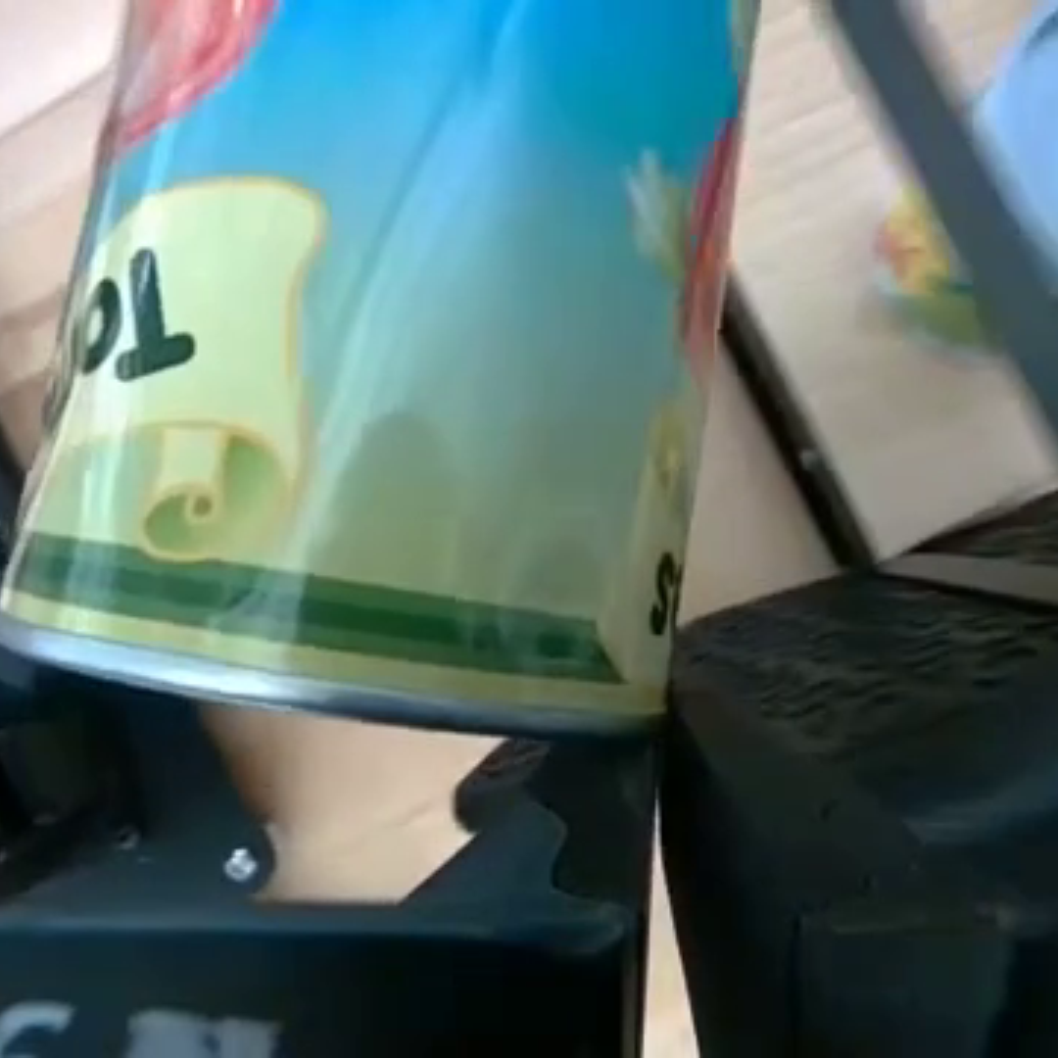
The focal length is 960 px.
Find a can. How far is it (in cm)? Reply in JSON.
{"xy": [357, 512], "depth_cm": 7.5}
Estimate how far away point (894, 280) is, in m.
0.261
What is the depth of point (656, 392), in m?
0.087
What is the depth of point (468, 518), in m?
0.078
